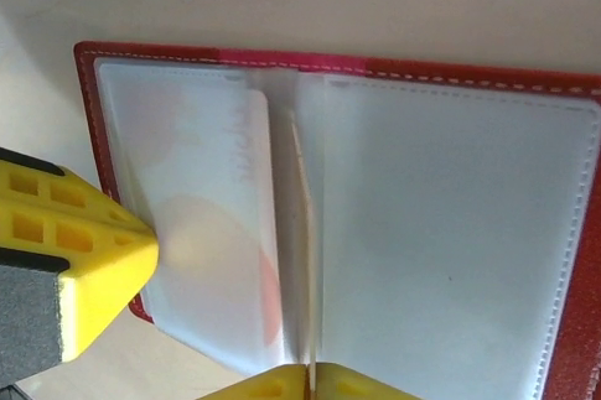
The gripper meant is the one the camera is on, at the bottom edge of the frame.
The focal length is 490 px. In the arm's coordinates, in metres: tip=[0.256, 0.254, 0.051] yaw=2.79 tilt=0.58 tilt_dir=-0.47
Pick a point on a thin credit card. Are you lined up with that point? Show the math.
Thin credit card: pixel (309, 228)
Where the gripper would land: (382, 309)
Offset right in the picture ≈ -0.022 m
Offset up in the picture ≈ 0.015 m
Picture right, in the arm's axes = (cos(yaw), sin(yaw)) = (cos(2.79), sin(2.79)) = (-0.939, 0.344)
Picture up, in the arm's axes = (-sin(yaw), cos(yaw)) = (-0.344, -0.939)
Move = offset right × picture right + offset up × picture up = -0.022 × (-0.939, 0.344) + 0.015 × (-0.344, -0.939) = (0.015, -0.022) m
Target = tip + move = (0.256, 0.254) + (0.015, -0.022) = (0.271, 0.232) m
Length of the move = √(0.015² + (-0.022)²) = 0.027 m
Lined up (within 0.02 m)? 0.027 ≥ 0.02, so no
